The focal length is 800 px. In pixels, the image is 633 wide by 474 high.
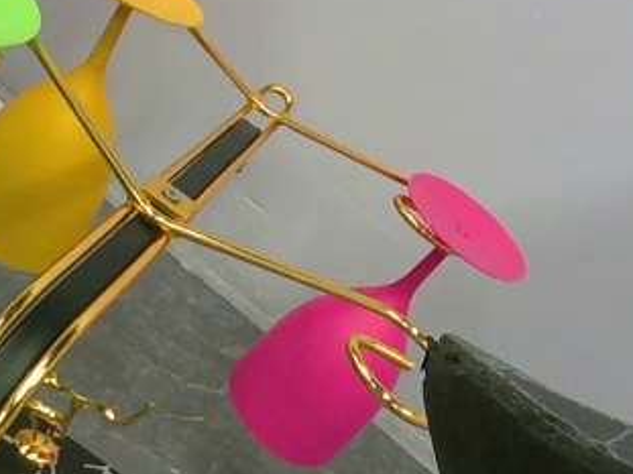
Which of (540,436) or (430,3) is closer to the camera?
(540,436)

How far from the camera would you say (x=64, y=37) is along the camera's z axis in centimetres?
71.7

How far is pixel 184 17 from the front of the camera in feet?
1.284

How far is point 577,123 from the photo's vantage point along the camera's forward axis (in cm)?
61.2

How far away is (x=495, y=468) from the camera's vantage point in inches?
4.56

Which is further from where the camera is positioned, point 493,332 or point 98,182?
point 493,332

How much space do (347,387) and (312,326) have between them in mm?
38

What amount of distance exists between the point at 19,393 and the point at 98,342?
42.8 centimetres

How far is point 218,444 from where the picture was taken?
59.7 cm

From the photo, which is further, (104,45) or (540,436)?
(104,45)

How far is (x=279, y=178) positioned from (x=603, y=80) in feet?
0.849

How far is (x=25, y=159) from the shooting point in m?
0.401

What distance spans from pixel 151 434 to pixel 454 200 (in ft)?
0.925

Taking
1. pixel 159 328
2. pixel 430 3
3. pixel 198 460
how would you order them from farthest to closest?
pixel 159 328 > pixel 430 3 > pixel 198 460

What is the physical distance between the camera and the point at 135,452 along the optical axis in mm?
544

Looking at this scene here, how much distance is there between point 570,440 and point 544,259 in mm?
576

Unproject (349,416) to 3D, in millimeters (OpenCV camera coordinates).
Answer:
(17, 101, 451)

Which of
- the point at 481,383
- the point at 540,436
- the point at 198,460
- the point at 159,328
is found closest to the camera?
the point at 540,436

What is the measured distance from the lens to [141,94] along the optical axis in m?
0.709

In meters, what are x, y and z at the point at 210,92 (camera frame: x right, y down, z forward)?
(-0.093, -0.125, 0.688)

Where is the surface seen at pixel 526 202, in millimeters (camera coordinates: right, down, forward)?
(159, -26, 642)

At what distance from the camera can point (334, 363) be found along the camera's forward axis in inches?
17.21

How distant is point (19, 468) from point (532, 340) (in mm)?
422
